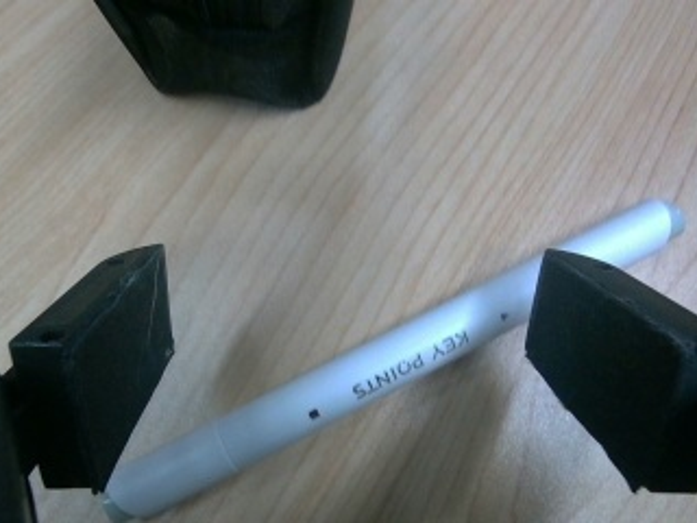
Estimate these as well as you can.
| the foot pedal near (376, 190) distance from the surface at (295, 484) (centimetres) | Foot pedal not found |
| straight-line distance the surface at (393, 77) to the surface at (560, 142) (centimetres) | 5.2 |
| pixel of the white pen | (390, 369) |
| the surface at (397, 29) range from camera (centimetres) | 15.2 |
